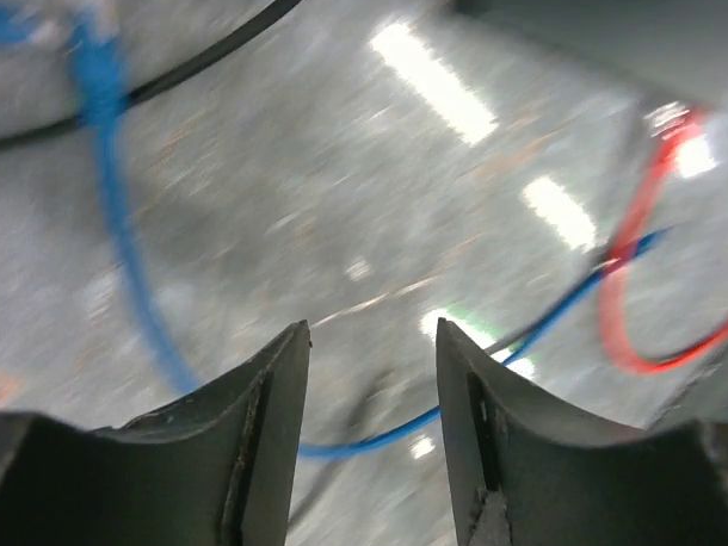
Query: Report the depth value at the grey tabletop at x=347, y=165.
Result: Close to 0.204m.
Query: Farther one, point x=593, y=261 or point x=481, y=243?
Result: My answer is point x=593, y=261.
Query: Depth reading at point x=339, y=316?
Result: The camera is 0.238m from point x=339, y=316.
